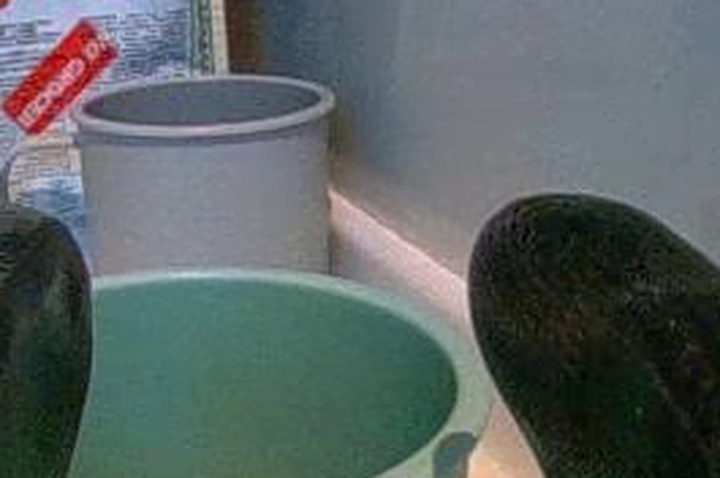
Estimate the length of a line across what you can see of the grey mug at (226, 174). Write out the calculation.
Real size ≈ 7.8 cm
Endpoints: (83, 176), (327, 173)
Apparent size = √((327 - 83)² + (176 - 173)²) = 244 px
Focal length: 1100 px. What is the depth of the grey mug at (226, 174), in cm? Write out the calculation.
Distance from the camera = focal length · real size / apparent size = 1100 · 7.8 / 244 = 35.2 cm
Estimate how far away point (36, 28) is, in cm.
38.6
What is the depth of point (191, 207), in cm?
33.4
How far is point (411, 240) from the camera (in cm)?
34.8
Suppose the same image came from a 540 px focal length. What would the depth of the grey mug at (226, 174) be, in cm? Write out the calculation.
Distance from the camera = focal length · real size / apparent size = 540 · 7.8 / 244 = 17.3 cm
